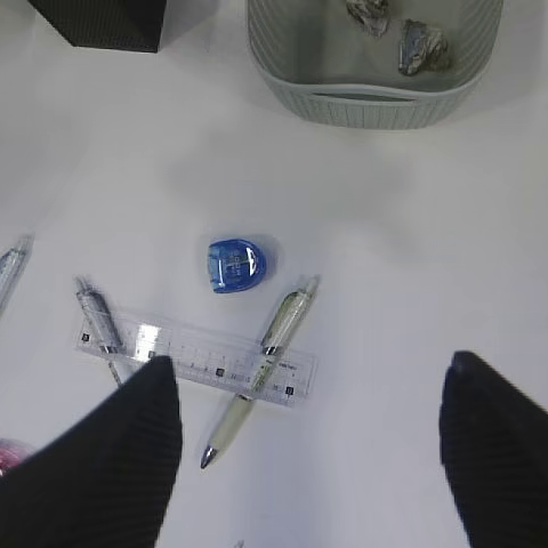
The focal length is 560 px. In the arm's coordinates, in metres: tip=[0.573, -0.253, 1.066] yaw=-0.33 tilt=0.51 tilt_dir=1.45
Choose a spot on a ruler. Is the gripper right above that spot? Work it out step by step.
Ruler: at (196, 357)
Spot straight below the gripper: (343, 314)
Gap right in the image ≈ -0.104 m
Gap up in the image ≈ -0.030 m
Image right, in the arm's axes = (cos(yaw), sin(yaw)) = (cos(-0.33), sin(-0.33)) = (0.946, -0.324)
Image up, in the arm's axes = (-sin(yaw), cos(yaw)) = (0.324, 0.946)
Move = gap right * image right + gap up * image up = -0.104 * (0.946, -0.324) + (-0.030) * (0.324, 0.946) = (-0.108, 0.005) m
New position = tip + move = (0.573, -0.253) + (-0.108, 0.005) = (0.465, -0.248) m
Length of the move = sqrt((-0.108)^2 + 0.005^2) = 0.108 m
Lined up (within 0.02 m)? 0.108 >= 0.02, so no
